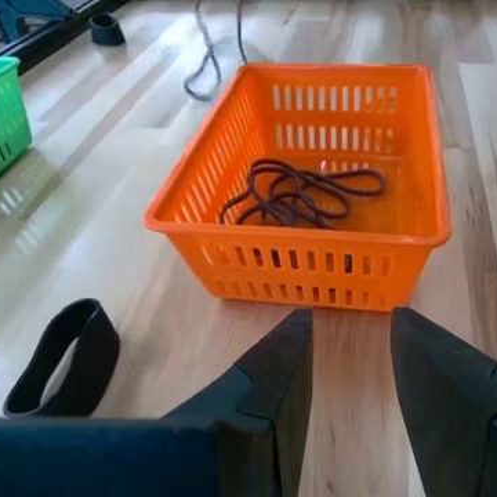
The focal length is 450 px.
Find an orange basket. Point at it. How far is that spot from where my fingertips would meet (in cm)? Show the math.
Where the fingertips would meet: at (357, 330), depth ≈ 11.0 cm
Orange basket: at (330, 118), depth ≈ 27.7 cm
Ahead = object depth - fingertip depth = 27.7 - 11.0 = 16.7 cm
Right of the fingertips ≈ -0.1 cm
Down from the fingertips ≈ -10.2 cm
Distance = √(ahead² + right² + down²) = √(16.7² + (-0.1)² + (-10.2)²) = 19.6 cm
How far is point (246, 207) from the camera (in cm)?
24.7
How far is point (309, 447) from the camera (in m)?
0.159
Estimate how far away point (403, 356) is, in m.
0.093
